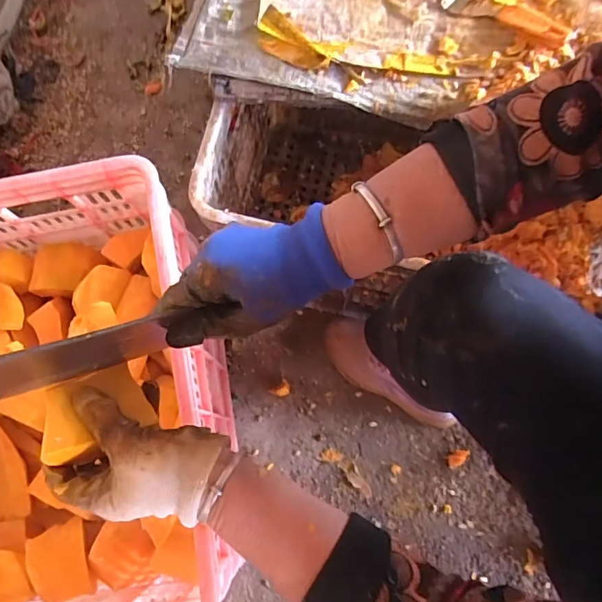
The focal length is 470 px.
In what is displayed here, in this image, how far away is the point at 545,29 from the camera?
23.11 inches

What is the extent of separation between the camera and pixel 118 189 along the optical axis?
57.9 centimetres

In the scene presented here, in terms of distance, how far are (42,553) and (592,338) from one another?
24.01 inches

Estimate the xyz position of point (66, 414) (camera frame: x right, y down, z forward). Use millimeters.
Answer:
(-170, 83, 323)

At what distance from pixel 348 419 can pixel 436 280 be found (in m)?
0.46

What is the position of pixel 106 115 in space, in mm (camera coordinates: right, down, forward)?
(-409, -380, 976)

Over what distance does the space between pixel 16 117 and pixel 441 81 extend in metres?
0.88

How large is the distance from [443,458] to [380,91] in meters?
0.55

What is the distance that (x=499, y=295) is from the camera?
14.29 inches

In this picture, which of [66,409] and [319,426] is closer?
[66,409]

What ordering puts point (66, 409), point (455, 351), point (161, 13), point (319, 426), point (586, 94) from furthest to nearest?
1. point (161, 13)
2. point (319, 426)
3. point (455, 351)
4. point (66, 409)
5. point (586, 94)

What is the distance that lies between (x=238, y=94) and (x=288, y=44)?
82mm

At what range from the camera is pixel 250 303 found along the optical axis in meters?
0.33

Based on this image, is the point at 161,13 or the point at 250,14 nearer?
the point at 250,14

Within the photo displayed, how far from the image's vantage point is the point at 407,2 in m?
0.62

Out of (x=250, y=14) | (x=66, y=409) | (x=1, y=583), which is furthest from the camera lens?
(x=250, y=14)

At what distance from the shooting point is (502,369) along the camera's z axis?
0.36 meters

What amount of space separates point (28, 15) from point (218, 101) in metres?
0.77

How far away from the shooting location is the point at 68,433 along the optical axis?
31.6 centimetres

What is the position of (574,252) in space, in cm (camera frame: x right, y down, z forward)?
(33.8, -5.7, 63.5)

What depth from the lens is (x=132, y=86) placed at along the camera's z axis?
0.99 meters

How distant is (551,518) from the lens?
400mm
